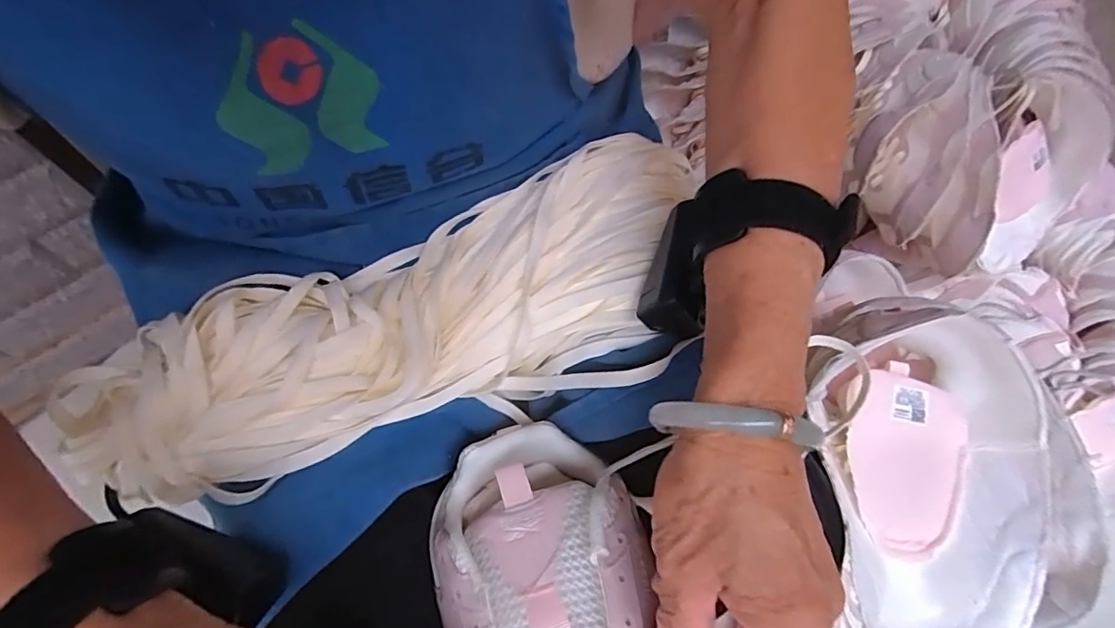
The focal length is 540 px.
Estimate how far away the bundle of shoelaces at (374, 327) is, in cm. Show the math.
Edge pixels: (53, 423), (694, 181)
True size: about 39.8 cm
Apparent size = sqrt((694 - 53)^2 + (423 - 181)^2) = 685 px
Depth = focal length * true size / apparent size = 540 * 39.8 / 685 = 31.4 cm
